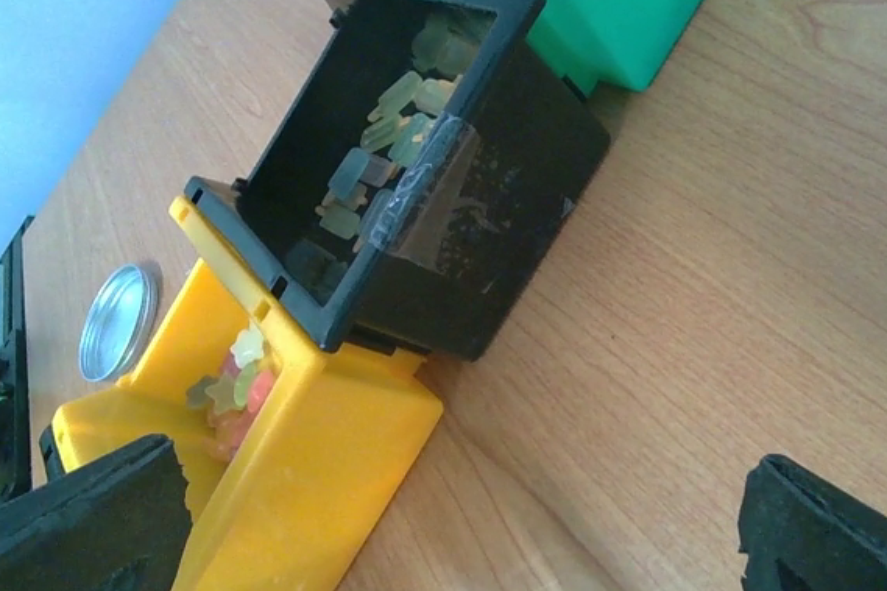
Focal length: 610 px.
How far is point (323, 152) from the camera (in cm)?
32.2
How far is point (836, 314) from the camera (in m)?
0.167
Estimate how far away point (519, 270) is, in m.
0.228
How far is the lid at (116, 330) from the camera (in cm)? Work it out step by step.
Actual size ≈ 8.5 cm
Opposite edges: (98, 381), (139, 267)
Apparent size = √((139 - 98)² + (381 - 267)²) = 121 px
Depth = focal length × actual size / apparent size = 610 × 8.5 / 121 = 42.9 cm
